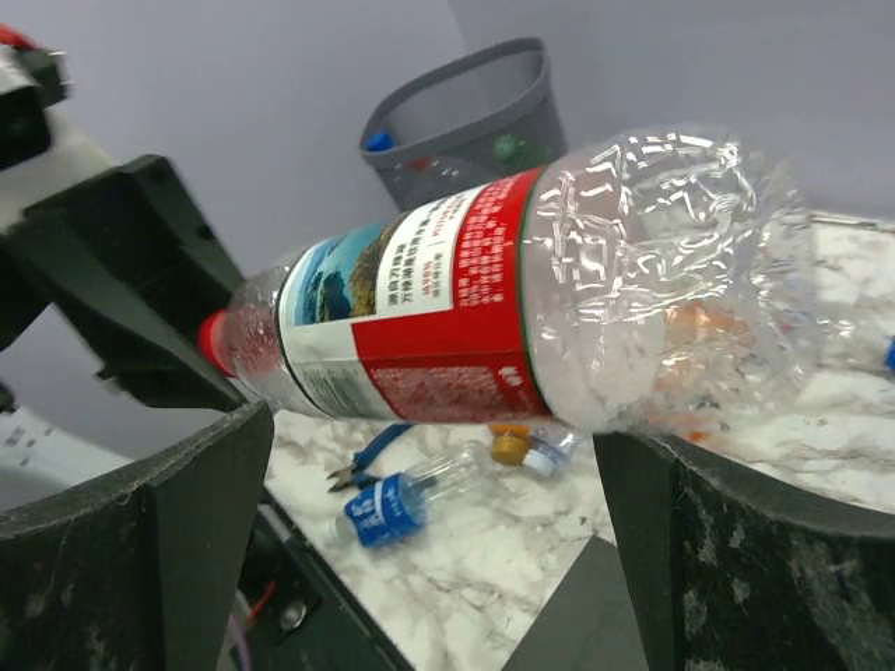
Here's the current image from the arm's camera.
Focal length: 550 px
Operator: In which direction, left or right, would the red cap at <210, 332> travel across the frame if it were taken away from the middle?
Robot: Left.
Operator: Looking from the camera, on which side of the red cap at <210, 332> would you fail to find the bottle at <617, 287>, left or right?
Robot: Left.
Operator: If the camera were focused on the bottle at <617, 287>, would switching to the red cap at <210, 332> mean focusing nearer?
Robot: No.
